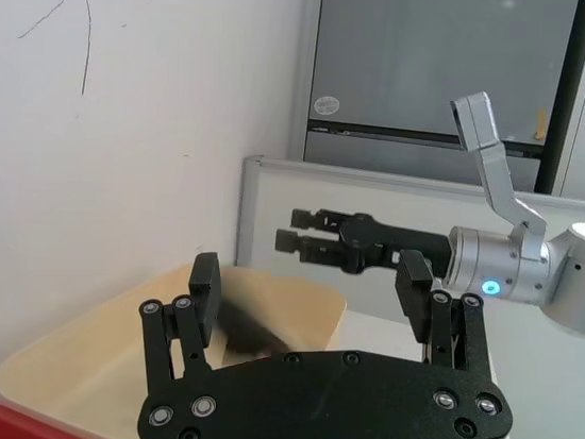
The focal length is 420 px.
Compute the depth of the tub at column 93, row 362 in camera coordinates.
~49.8 cm

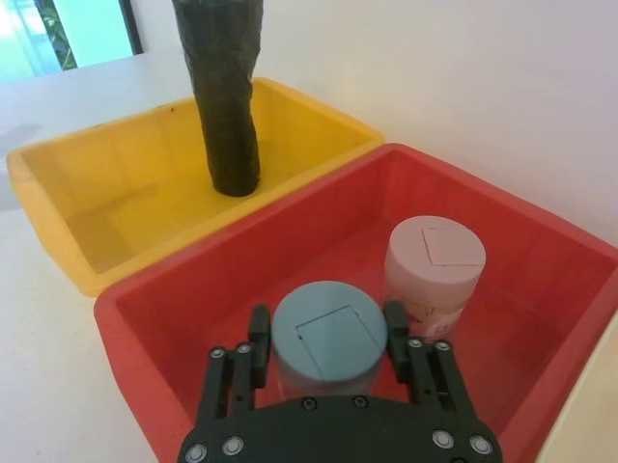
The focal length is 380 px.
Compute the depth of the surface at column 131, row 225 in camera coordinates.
~33.0 cm

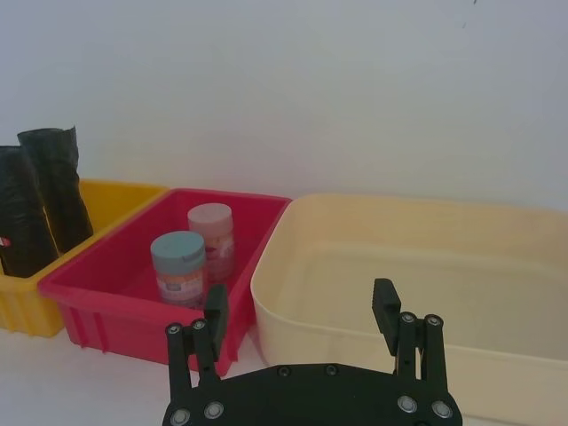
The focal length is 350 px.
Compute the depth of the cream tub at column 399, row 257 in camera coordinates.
~45.4 cm

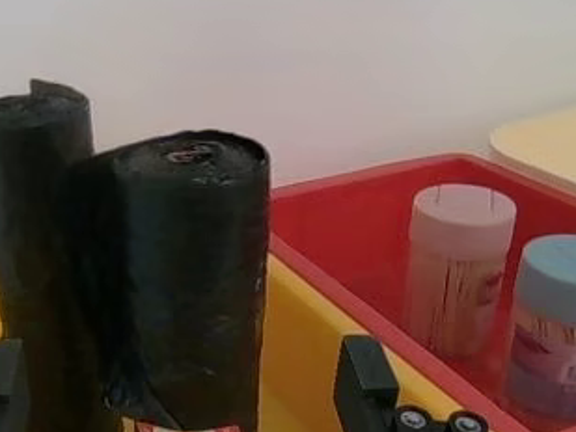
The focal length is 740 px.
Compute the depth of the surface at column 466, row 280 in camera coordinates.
~40.6 cm

